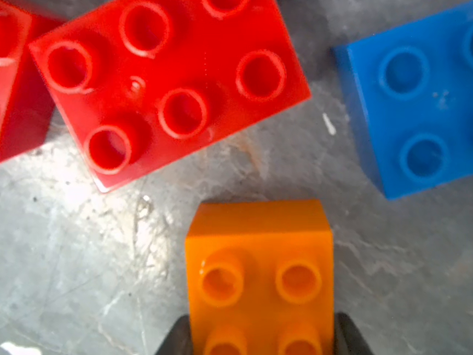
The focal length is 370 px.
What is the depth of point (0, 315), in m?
0.102
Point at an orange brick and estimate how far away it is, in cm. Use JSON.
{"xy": [257, 248], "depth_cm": 8.0}
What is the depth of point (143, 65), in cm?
7.3
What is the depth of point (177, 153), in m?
0.076
